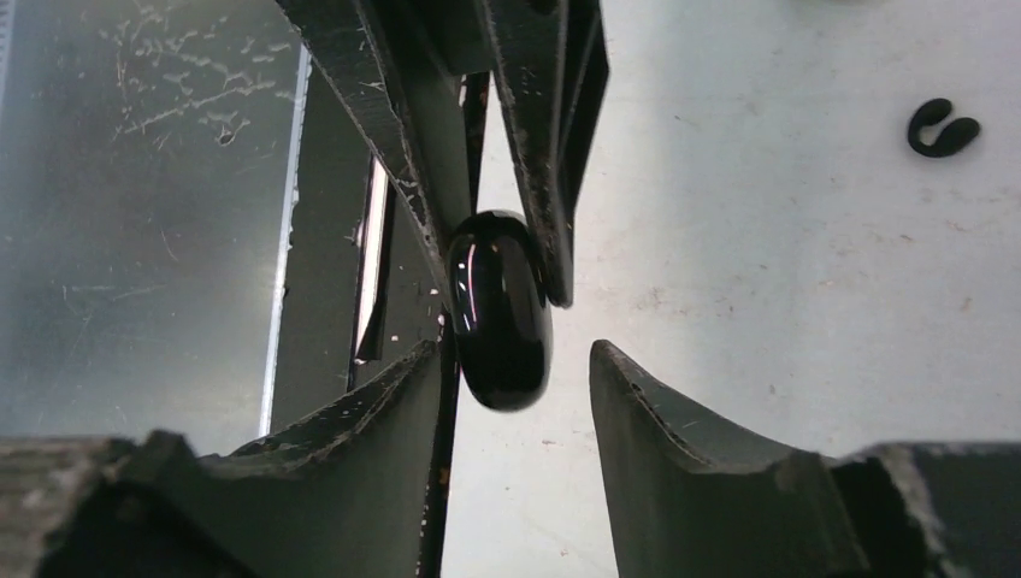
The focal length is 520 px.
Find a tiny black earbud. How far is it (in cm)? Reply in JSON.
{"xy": [958, 133], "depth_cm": 22.7}
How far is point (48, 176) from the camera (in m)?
0.438
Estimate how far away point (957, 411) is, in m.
0.228
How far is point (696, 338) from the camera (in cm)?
26.6
